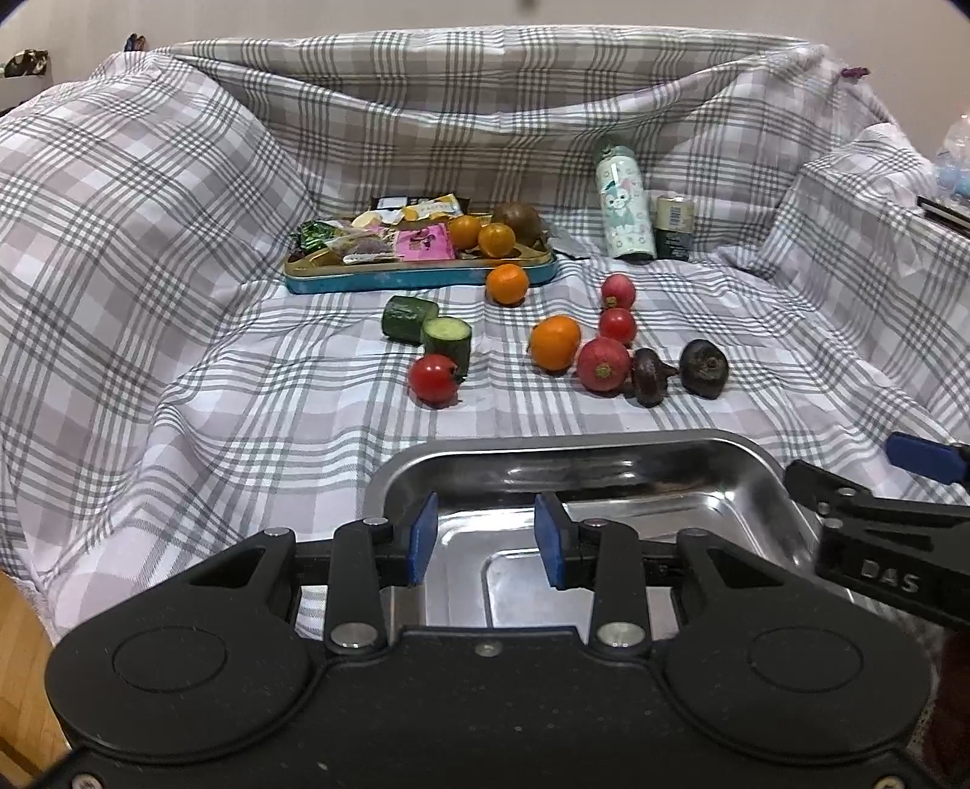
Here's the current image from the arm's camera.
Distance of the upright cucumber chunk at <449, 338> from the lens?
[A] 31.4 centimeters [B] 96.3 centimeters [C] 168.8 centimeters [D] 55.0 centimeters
A
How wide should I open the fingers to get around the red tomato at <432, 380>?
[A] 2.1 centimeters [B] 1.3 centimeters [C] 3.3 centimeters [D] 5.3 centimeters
C
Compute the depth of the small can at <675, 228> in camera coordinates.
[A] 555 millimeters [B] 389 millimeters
A
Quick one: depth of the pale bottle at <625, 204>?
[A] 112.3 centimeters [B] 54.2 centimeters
B
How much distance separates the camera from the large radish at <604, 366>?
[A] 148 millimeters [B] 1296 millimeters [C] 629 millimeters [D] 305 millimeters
D
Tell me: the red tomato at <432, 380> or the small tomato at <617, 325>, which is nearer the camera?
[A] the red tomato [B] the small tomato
A
